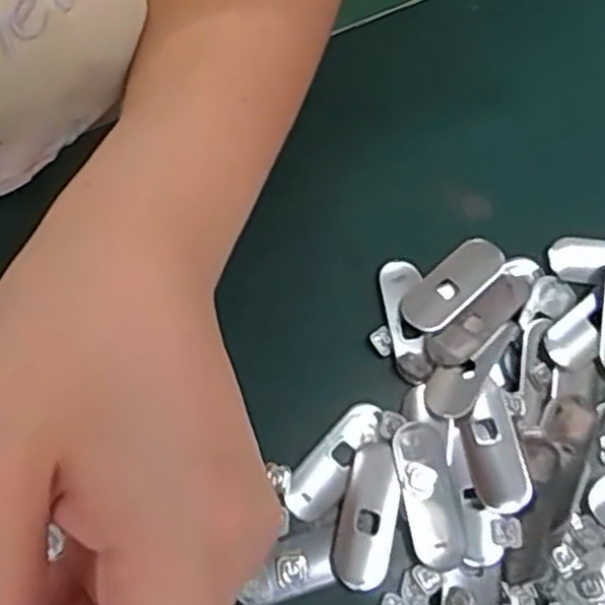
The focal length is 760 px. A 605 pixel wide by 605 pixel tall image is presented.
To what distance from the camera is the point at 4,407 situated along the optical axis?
0.455ft

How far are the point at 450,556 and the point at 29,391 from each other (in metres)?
0.193

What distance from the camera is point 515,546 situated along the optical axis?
28.7 cm

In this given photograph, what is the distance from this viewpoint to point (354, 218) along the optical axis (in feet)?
1.064

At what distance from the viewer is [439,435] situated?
0.299m

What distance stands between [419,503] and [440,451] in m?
0.021

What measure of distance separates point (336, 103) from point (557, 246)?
4.40 inches

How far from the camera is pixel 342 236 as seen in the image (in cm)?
32.1

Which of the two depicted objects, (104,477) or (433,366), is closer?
(104,477)

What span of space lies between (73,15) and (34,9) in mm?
14

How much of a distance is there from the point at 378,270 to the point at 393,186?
4.1 cm

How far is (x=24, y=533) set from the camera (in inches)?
5.54

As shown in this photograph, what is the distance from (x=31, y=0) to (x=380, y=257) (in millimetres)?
173

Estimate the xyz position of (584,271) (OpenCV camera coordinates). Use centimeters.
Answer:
(11.5, -1.4, 32.9)

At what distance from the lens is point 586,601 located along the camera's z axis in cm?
28.1

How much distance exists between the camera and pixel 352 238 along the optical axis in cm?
32.1

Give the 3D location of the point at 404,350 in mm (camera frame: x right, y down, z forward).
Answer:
(39, 18, 310)

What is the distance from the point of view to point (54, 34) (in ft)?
0.702

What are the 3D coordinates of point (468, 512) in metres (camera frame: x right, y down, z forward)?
(0.059, 0.075, 0.294)
